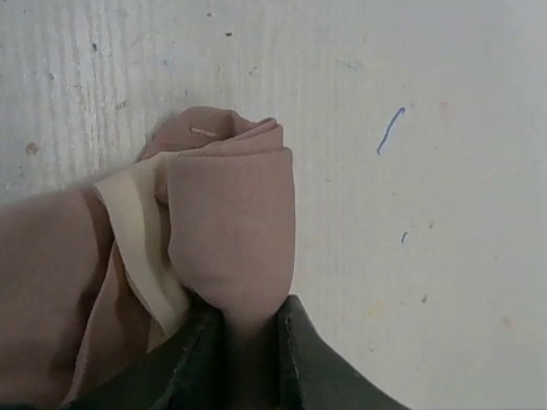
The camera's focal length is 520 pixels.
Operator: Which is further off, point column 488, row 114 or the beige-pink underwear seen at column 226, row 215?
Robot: Point column 488, row 114
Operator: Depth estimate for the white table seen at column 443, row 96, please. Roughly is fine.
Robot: 9 inches
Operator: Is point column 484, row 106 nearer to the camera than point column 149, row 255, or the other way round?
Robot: Point column 149, row 255
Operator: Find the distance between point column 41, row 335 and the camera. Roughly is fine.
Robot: 5 inches
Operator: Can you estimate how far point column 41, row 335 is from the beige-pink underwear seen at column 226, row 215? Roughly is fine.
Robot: 2 inches
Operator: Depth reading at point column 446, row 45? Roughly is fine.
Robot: 9 inches
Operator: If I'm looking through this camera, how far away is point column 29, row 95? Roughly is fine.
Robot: 5 inches
